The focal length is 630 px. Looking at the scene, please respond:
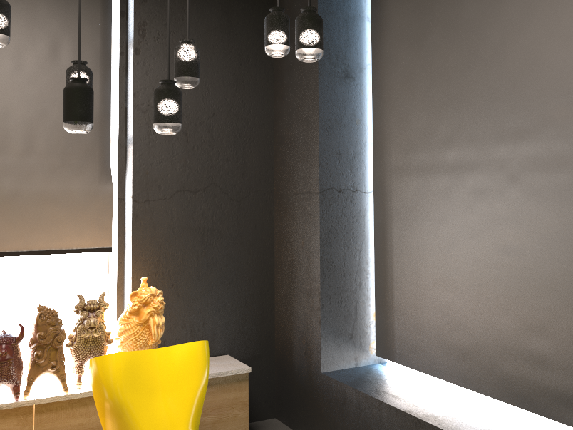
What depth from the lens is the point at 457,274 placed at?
377cm

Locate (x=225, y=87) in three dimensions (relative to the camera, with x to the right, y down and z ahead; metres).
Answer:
(-0.46, -0.96, 4.70)

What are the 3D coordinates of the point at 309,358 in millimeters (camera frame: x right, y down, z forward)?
(162, 989, 4479)

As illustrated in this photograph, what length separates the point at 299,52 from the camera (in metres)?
24.4

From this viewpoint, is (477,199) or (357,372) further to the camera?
(357,372)

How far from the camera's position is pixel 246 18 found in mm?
4774

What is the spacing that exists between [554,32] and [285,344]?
287 cm

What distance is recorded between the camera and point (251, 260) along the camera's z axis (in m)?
4.84

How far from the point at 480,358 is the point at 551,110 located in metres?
1.44

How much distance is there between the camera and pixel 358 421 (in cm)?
397

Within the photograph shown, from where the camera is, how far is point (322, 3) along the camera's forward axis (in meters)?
4.30

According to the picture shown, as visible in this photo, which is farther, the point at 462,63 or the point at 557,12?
the point at 462,63

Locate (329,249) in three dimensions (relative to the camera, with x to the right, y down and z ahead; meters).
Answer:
(0.30, 0.23, 4.36)

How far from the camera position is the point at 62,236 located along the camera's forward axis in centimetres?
440

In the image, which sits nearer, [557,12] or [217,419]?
[557,12]

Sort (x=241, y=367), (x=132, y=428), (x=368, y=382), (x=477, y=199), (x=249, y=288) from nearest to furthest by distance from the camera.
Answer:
1. (x=132, y=428)
2. (x=477, y=199)
3. (x=368, y=382)
4. (x=241, y=367)
5. (x=249, y=288)

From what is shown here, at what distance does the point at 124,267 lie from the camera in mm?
4590

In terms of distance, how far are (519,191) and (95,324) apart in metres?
2.55

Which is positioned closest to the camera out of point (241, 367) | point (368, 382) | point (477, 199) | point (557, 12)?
point (557, 12)

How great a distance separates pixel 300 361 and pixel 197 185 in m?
1.46

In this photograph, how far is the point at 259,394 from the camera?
4.90 metres

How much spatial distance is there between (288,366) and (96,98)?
240 centimetres

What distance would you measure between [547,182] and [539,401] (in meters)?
1.12
